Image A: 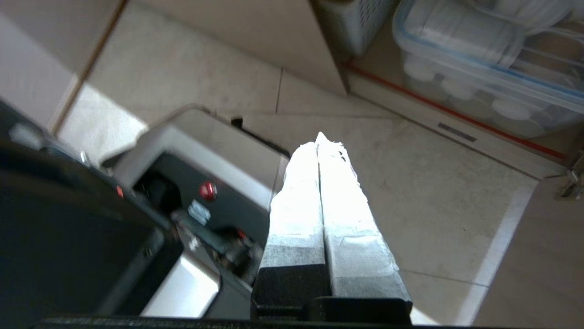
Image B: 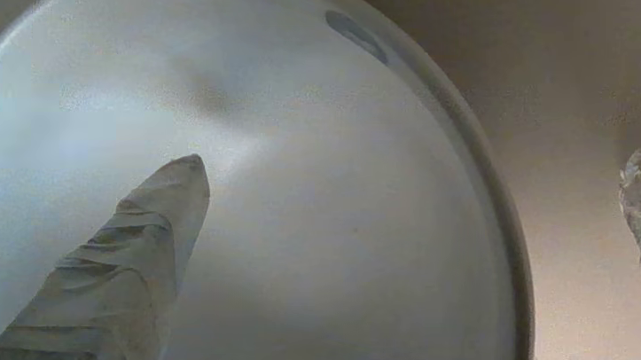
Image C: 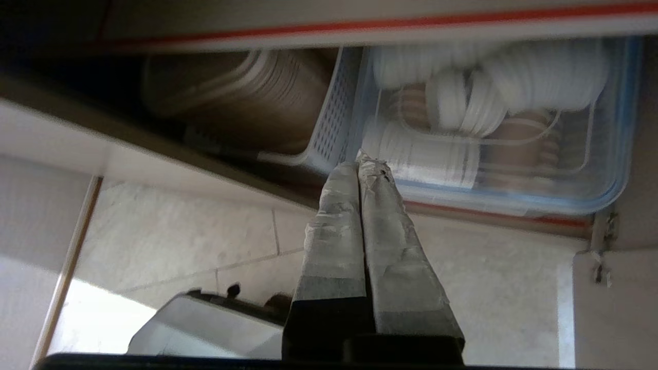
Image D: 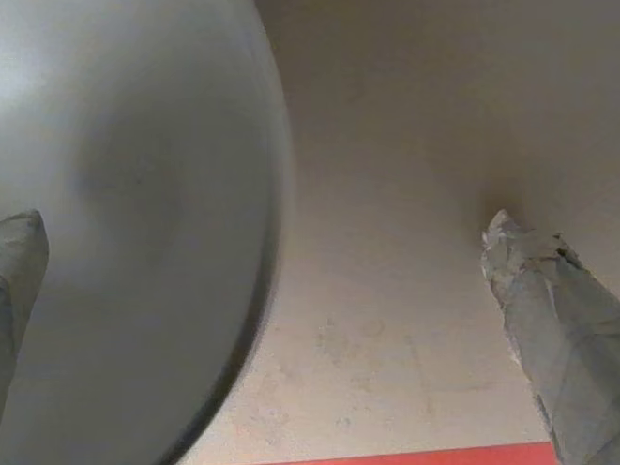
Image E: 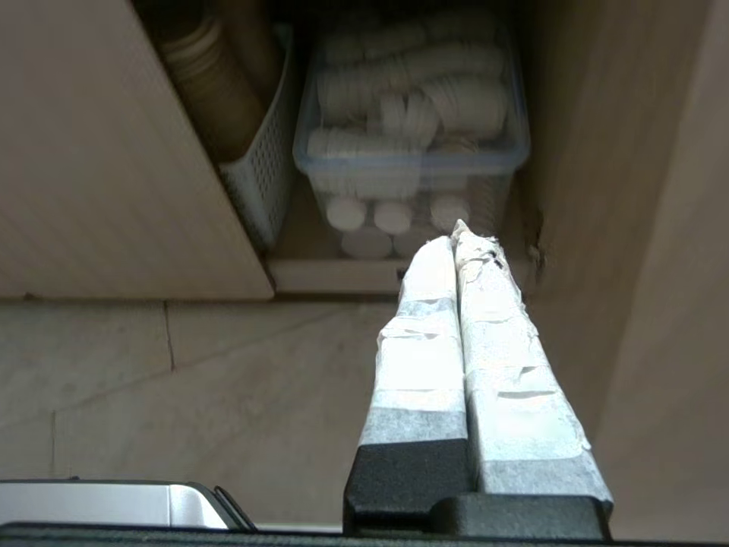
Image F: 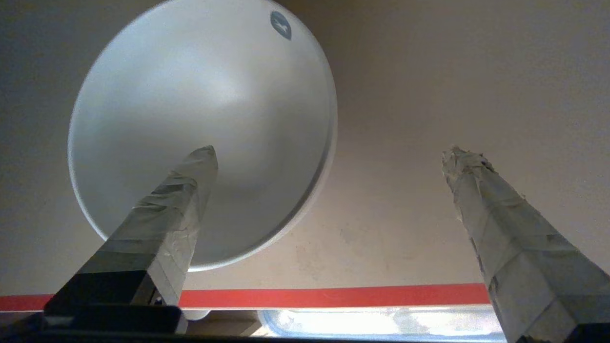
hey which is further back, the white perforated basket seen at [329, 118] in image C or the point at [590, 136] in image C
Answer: The white perforated basket seen at [329, 118] in image C.
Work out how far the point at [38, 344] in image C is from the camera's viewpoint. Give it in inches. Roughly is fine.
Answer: 39 inches.
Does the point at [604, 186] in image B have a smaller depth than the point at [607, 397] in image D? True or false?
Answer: False.
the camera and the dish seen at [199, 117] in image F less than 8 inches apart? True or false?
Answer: True.
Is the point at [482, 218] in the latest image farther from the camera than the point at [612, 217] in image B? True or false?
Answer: False.
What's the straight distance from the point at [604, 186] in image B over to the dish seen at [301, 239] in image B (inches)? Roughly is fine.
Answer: 3 inches.
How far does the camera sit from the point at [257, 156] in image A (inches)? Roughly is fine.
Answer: 20 inches.
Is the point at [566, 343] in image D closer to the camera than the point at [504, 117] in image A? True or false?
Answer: True.
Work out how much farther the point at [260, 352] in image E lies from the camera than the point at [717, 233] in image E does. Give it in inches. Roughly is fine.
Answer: 22 inches.
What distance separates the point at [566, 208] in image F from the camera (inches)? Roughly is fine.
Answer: 6 inches.
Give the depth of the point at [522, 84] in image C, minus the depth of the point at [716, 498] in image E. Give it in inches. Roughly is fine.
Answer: 4 inches.
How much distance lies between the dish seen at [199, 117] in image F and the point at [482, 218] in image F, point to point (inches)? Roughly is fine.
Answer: 5 inches.
